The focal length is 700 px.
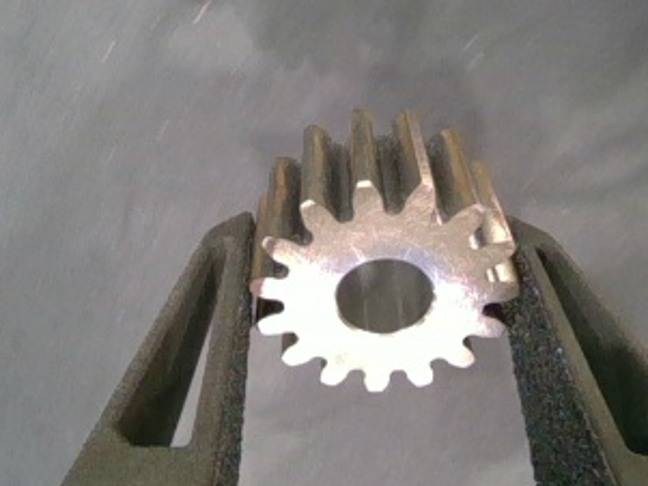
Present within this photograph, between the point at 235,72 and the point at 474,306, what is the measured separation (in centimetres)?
9.3

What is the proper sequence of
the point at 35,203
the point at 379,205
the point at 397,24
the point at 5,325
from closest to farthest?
1. the point at 379,205
2. the point at 397,24
3. the point at 35,203
4. the point at 5,325

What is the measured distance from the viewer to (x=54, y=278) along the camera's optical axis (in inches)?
7.99

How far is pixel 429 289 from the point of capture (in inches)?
4.32

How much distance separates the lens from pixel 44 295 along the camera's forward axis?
0.676 ft

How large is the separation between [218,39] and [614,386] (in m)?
0.12

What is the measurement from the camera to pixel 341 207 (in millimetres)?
104

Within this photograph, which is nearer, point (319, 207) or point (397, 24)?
point (319, 207)

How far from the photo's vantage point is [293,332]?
0.369 feet

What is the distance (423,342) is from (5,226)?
132mm

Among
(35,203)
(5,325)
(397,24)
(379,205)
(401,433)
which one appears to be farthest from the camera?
(401,433)

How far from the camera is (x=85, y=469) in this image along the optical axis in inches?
2.82

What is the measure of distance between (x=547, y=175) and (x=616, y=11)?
0.04m

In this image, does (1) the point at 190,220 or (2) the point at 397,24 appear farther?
(1) the point at 190,220

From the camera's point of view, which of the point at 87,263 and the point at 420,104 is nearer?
the point at 420,104

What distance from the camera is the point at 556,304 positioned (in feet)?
0.32

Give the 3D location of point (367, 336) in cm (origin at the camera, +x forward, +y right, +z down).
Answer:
(11.4, 0.7, 1.5)

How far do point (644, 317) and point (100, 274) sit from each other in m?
0.17

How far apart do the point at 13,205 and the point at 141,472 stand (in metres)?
0.14

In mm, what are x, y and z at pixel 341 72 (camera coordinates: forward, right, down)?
(174, 4, -42)

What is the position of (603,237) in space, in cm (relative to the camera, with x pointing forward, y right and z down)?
(20.7, 8.2, -0.1)

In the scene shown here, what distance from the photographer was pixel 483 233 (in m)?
0.10

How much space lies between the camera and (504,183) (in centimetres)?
19.4
